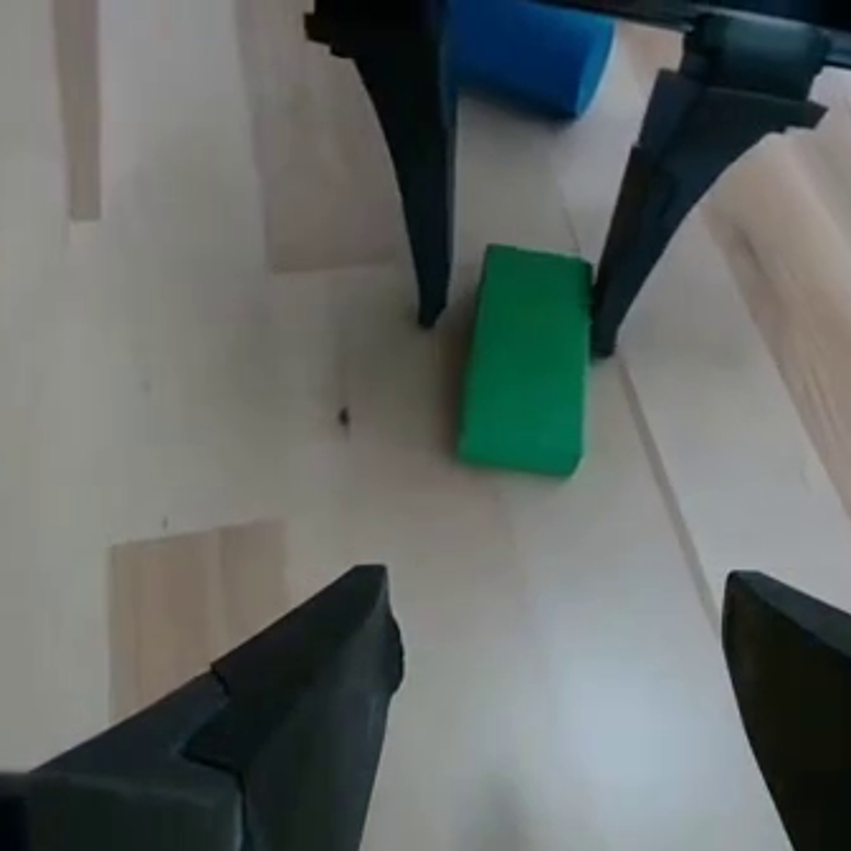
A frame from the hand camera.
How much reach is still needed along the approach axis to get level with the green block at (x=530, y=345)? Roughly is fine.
11 cm

